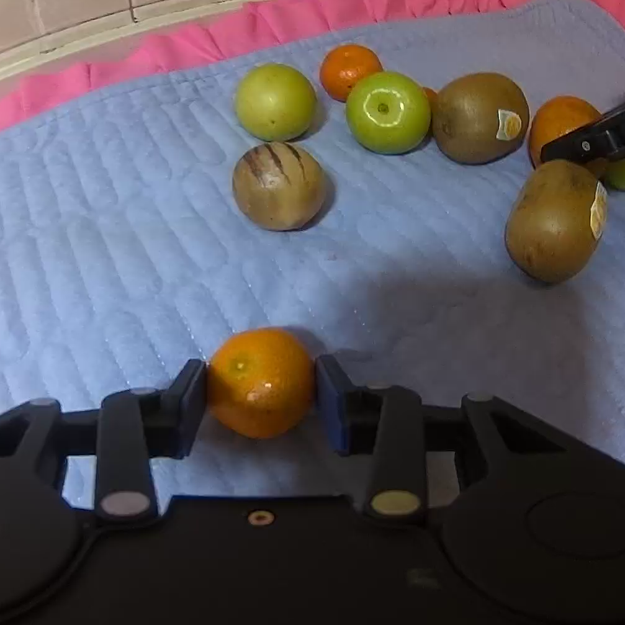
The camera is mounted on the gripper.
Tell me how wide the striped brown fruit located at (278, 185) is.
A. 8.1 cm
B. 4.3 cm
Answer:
B.
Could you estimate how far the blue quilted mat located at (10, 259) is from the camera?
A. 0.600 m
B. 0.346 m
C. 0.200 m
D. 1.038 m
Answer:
C.
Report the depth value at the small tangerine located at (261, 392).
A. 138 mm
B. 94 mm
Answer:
A.
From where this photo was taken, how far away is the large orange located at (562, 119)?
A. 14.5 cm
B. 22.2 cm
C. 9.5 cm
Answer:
B.
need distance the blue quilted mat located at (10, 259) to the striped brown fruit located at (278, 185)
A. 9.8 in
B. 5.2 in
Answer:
B.
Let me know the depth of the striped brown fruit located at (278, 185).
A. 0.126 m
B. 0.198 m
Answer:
B.
